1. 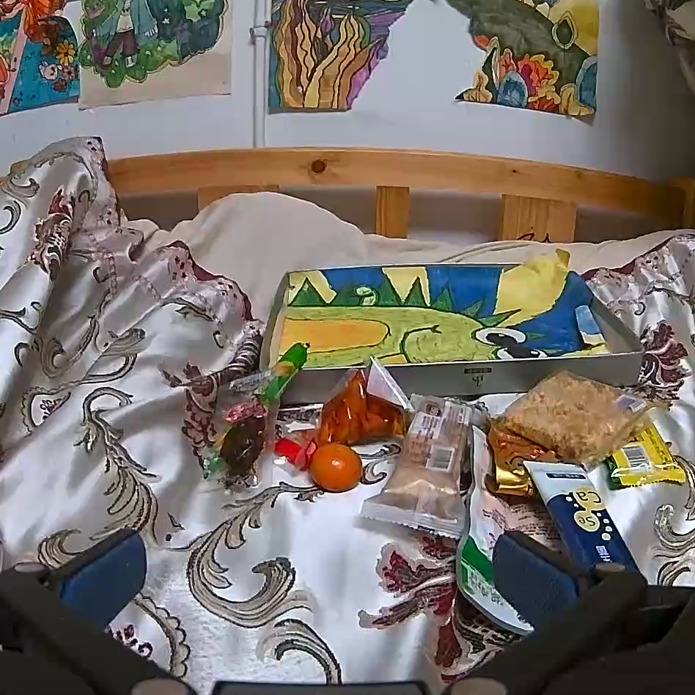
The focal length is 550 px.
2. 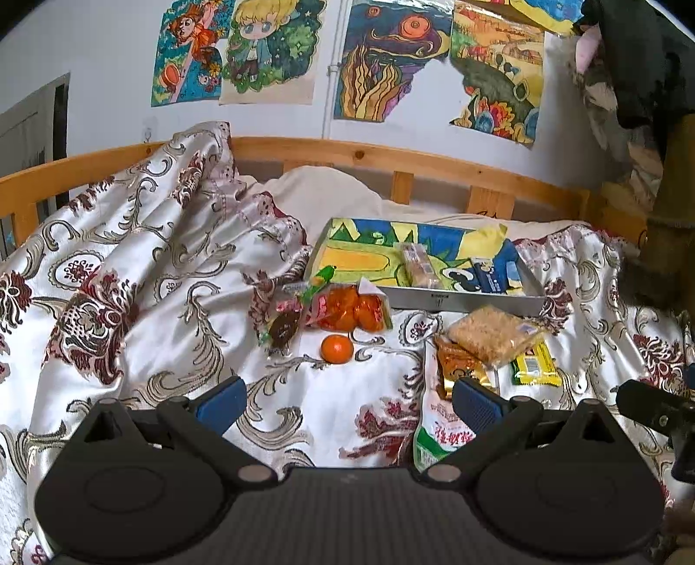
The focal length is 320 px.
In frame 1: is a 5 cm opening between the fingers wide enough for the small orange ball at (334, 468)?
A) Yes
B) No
A)
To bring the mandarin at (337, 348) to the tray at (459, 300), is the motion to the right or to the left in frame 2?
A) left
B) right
B)
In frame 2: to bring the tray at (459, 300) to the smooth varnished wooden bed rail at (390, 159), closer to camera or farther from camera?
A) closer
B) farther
B)
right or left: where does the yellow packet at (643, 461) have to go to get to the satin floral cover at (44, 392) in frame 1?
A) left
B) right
A)
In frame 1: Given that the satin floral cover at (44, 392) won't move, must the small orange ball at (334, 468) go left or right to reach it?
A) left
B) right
A)
